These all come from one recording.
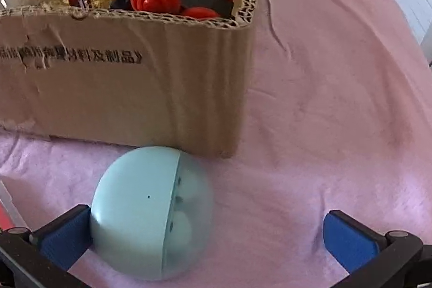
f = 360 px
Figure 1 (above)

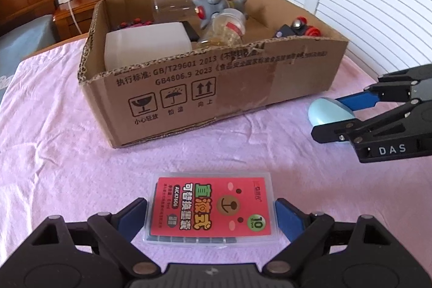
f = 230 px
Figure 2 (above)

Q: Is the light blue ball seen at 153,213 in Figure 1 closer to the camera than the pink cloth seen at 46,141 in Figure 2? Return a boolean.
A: true
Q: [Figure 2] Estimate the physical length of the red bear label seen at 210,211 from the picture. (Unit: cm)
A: 7.7 centimeters
